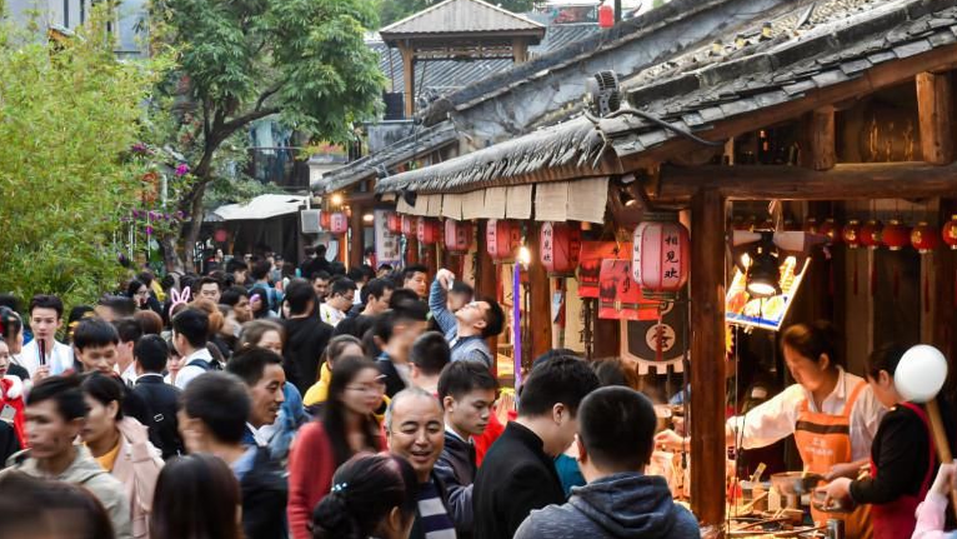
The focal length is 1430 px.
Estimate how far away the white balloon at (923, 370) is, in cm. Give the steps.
Edge pixels: (920, 344), (920, 403)
Physical size ≈ 30.3 cm
Size in the image = 403 - 344 = 59 px
Distance = focal length · physical size / size in the image = 1430 · 30.3 / 59 = 734.4 cm
